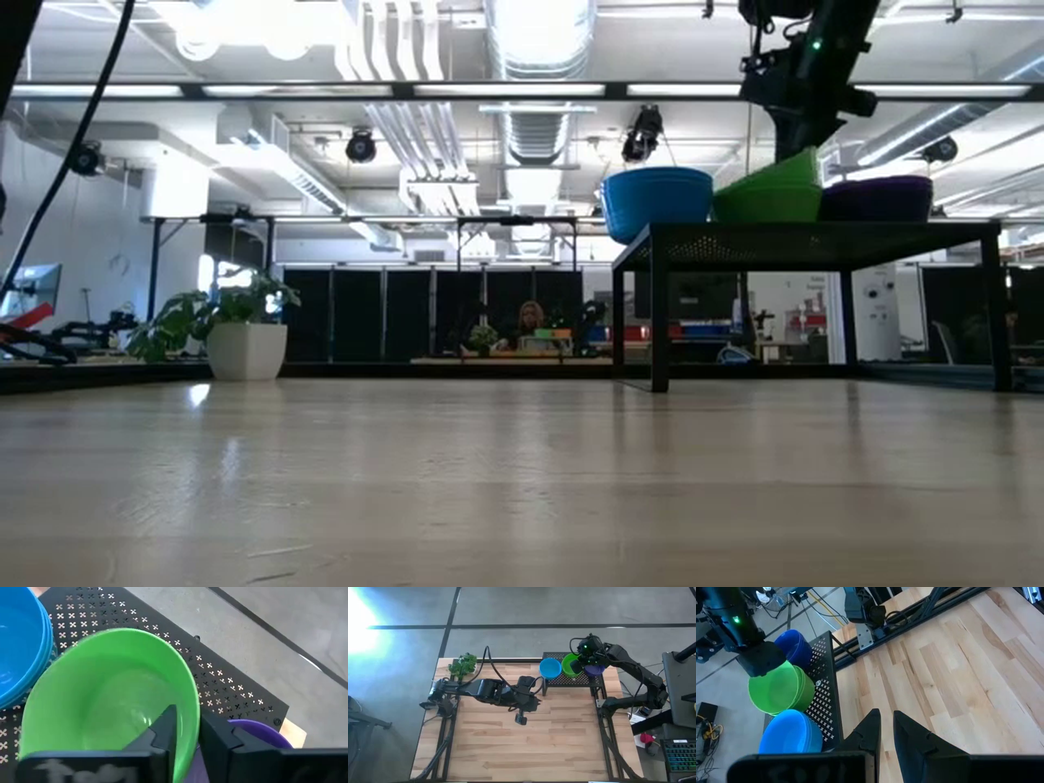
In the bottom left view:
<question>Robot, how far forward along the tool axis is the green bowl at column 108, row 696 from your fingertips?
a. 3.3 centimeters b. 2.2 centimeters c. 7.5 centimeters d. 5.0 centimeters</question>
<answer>a</answer>
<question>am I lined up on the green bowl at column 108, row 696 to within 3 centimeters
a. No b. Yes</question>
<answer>a</answer>
